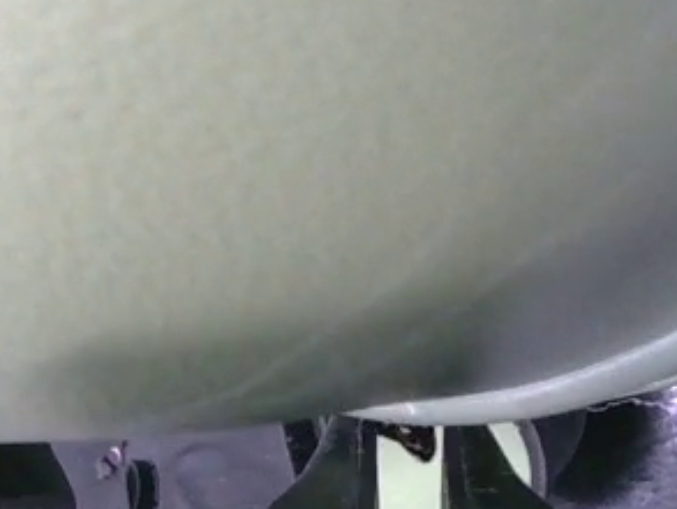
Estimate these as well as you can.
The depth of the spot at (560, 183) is 7.5cm.
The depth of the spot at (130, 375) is 9.0cm.
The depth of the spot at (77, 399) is 9.3cm.
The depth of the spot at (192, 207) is 7.4cm.
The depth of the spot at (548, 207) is 7.6cm.
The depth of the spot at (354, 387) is 9.7cm.
